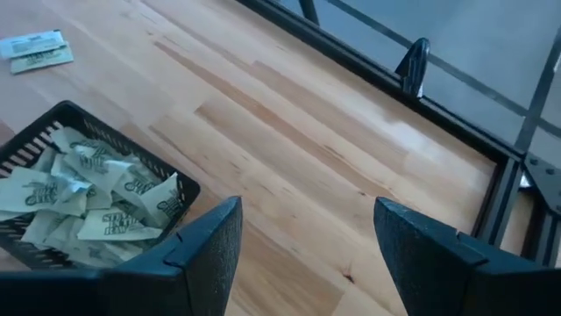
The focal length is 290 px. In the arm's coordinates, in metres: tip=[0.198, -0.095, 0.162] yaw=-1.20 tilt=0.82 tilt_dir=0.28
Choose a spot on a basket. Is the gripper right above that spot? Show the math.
Basket: at (66, 118)
Spot straight below the gripper: (280, 261)
Offset right in the picture ≈ -0.203 m
Offset up in the picture ≈ 0.115 m
Picture right, in the arm's axes = (cos(yaw), sin(yaw)) = (cos(-1.20), sin(-1.20)) = (0.362, -0.932)
Picture up, in the arm's axes = (-sin(yaw), cos(yaw)) = (0.932, 0.362)
Move = offset right * picture right + offset up * picture up = -0.203 * (0.362, -0.932) + 0.115 * (0.932, 0.362) = (0.034, 0.231) m
Target = tip + move = (0.198, -0.095) + (0.034, 0.231) = (0.232, 0.136) m
Length of the move = sqrt(0.034^2 + 0.231^2) = 0.233 m
Lined up (within 0.02 m)? 0.233 >= 0.02, so no
